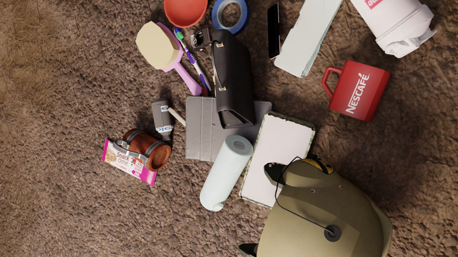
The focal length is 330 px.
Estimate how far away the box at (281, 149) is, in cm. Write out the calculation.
Opposite edges: (292, 117), (262, 205)
Physical size ≈ 20.5 cm
Size in the image = √((292 - 262)² + (205 - 117)²) = 93 px
Distance = focal length × physical size / size in the image = 330 × 20.5 / 93 = 72.7 cm
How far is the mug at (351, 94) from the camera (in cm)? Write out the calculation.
Opposite edges: (322, 77), (381, 97)
Physical size ≈ 12.0 cm
Size in the image = √((381 - 322)² + (97 - 77)²) = 62 px
Distance = focal length × physical size / size in the image = 330 × 12.0 / 62 = 63.9 cm
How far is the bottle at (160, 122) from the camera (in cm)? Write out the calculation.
Opposite edges: (158, 98), (167, 141)
Physical size ≈ 11.4 cm
Size in the image = √((167 - 158)² + (141 - 98)²) = 44 px
Distance = focal length × physical size / size in the image = 330 × 11.4 / 44 = 85.5 cm
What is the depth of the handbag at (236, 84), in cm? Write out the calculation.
Opposite edges: (227, 30), (236, 127)
Physical size ≈ 19.6 cm
Size in the image = √((236 - 227)² + (127 - 30)²) = 97 px
Distance = focal length × physical size / size in the image = 330 × 19.6 / 97 = 66.7 cm
